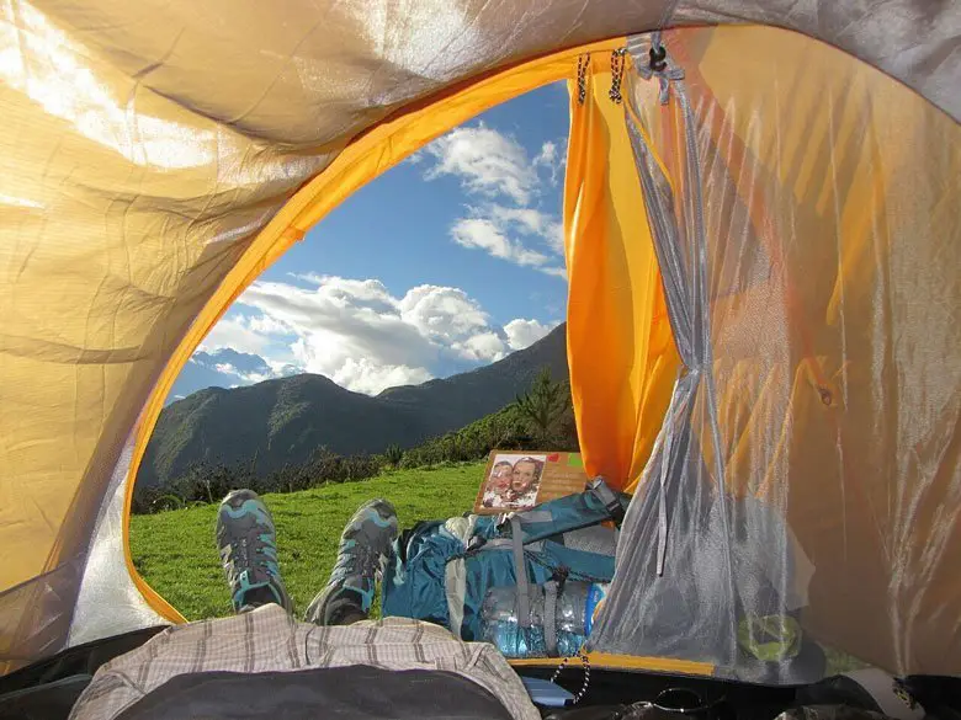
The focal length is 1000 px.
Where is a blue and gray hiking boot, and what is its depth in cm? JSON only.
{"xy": [356, 566], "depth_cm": 212.4}
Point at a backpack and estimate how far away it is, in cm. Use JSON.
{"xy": [499, 554], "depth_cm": 206.1}
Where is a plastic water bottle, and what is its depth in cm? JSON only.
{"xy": [534, 635], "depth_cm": 192.7}
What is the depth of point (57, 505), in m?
1.701
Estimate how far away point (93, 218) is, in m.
1.485
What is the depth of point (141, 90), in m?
1.416
